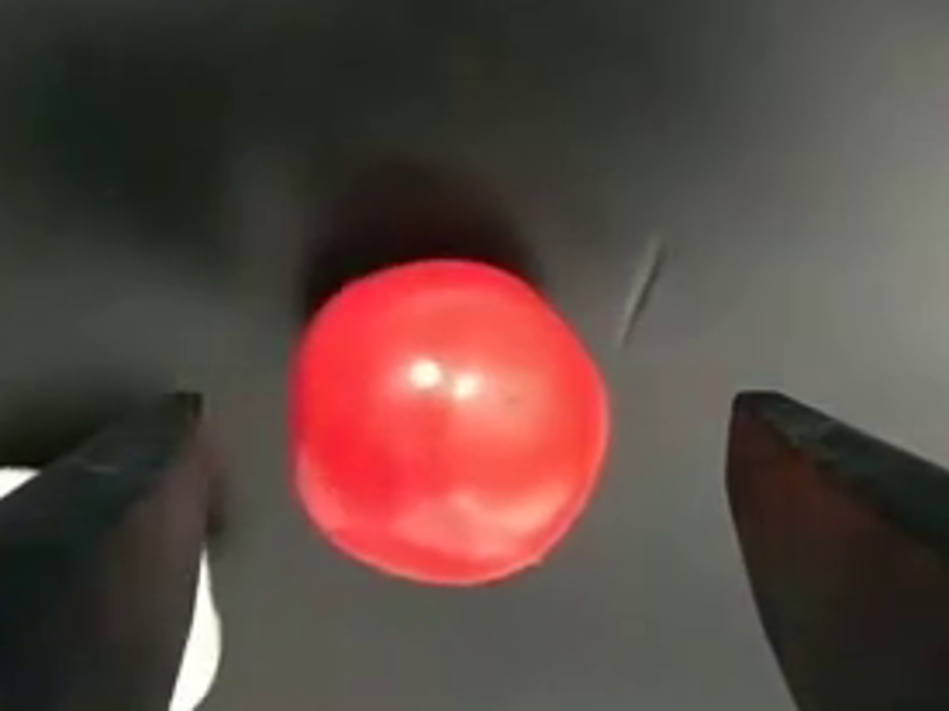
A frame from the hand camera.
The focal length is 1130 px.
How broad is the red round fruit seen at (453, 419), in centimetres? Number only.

3.1

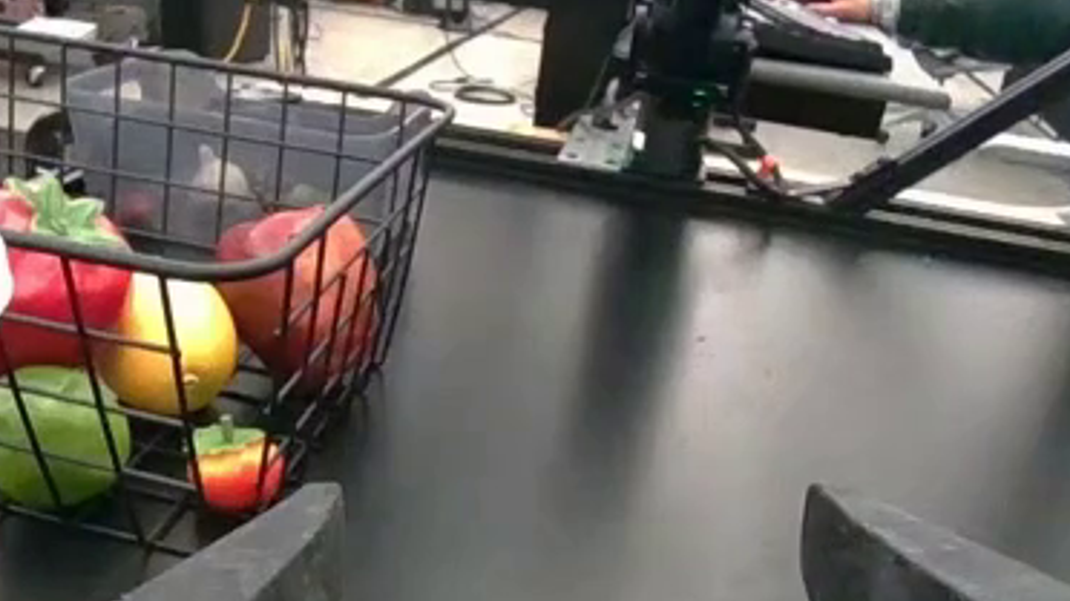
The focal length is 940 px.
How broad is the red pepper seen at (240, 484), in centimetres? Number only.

3.0

